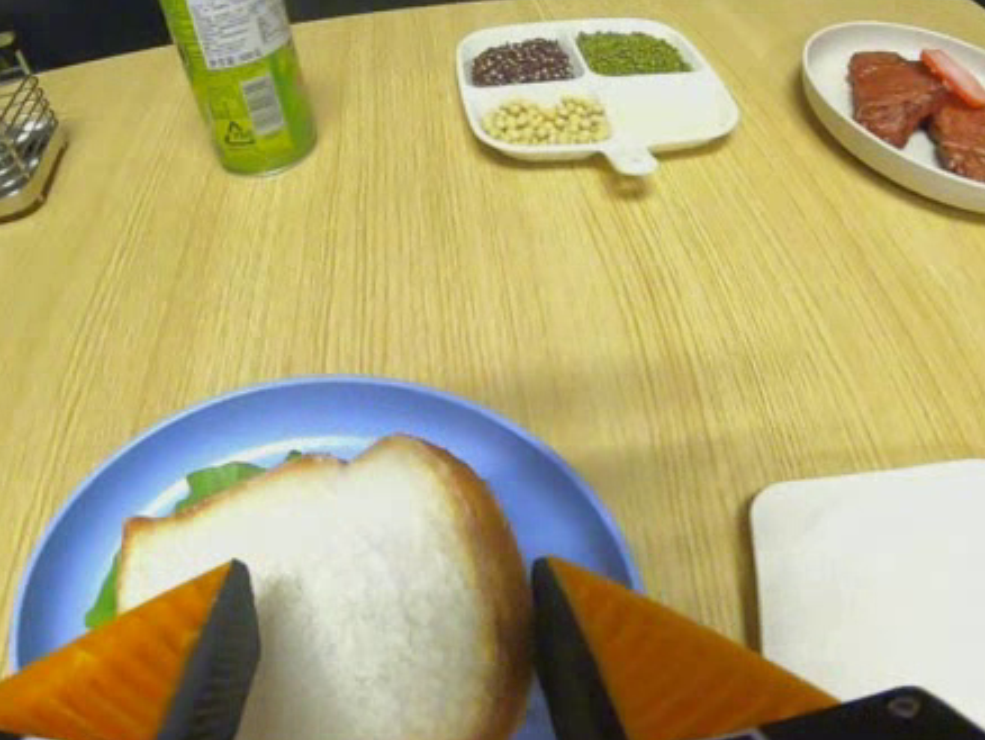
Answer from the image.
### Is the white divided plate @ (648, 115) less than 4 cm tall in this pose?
yes

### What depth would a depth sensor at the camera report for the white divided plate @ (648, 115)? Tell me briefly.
Depth: 40.3 cm.

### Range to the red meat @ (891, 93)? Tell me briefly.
Estimated at 36.9 cm.

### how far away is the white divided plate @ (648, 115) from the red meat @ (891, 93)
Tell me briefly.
16.6 cm or so.

